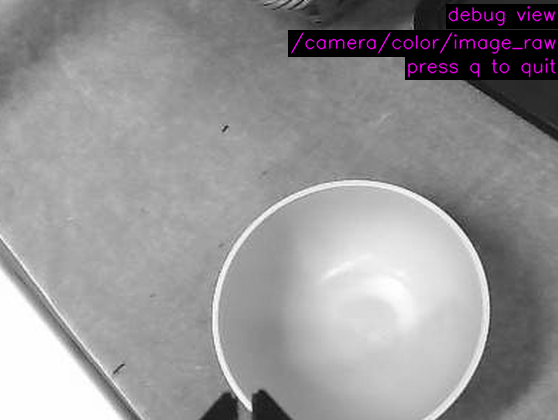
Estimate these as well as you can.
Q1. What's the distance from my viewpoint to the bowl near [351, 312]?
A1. 13.0 in

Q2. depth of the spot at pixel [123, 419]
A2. 13.5 in

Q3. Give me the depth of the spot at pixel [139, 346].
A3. 14.1 in

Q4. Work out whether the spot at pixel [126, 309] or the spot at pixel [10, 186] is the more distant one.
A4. The spot at pixel [10, 186]

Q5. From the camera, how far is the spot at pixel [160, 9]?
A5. 17.9 in

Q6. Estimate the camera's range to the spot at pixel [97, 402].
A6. 13.7 in

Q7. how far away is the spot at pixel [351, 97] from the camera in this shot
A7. 15.1 in

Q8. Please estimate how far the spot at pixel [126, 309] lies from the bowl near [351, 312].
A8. 5.2 in

